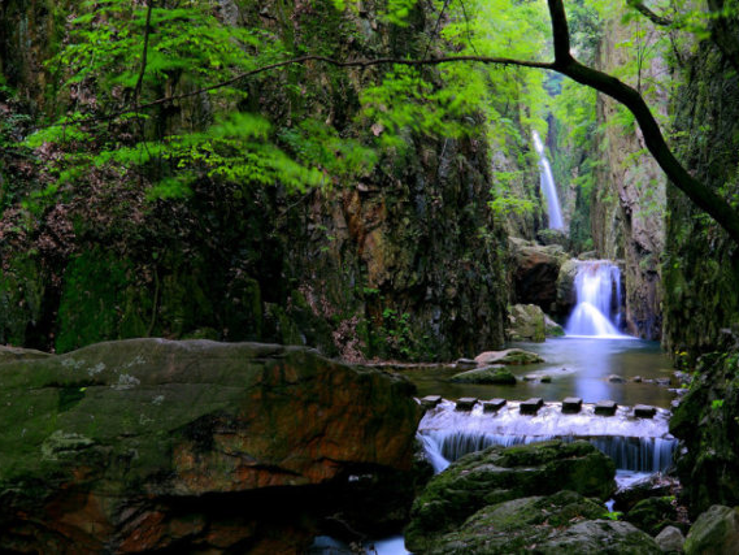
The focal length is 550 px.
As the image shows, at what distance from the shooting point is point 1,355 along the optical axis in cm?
616

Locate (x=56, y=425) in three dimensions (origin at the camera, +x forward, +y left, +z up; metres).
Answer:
(4.35, 2.52, -1.19)

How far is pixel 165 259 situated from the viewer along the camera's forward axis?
32.4 feet

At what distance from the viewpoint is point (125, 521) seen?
4.08 meters

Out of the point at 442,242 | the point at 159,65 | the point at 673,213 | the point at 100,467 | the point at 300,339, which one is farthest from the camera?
the point at 442,242

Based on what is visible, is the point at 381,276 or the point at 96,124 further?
the point at 381,276

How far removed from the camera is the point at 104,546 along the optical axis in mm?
4069

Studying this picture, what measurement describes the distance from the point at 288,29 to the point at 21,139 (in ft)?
23.7

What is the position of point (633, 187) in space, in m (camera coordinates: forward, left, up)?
(27.93, -13.31, 4.53)

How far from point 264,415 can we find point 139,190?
706 centimetres

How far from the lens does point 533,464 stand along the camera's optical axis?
21.1ft

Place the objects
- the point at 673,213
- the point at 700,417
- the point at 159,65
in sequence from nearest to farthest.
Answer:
1. the point at 700,417
2. the point at 159,65
3. the point at 673,213

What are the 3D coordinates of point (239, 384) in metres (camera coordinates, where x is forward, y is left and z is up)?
(4.49, 1.07, -0.88)

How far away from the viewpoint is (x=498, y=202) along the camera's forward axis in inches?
941

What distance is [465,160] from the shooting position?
20343mm

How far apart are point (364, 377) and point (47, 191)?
7.02 meters

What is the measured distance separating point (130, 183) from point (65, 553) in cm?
725

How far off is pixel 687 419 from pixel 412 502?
3393 millimetres

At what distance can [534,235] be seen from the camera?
42.4 meters

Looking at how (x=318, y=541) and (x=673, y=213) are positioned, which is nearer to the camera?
(x=318, y=541)

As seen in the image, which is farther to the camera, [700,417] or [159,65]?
[159,65]

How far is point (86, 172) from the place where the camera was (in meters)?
9.57

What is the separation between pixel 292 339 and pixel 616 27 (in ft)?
90.8
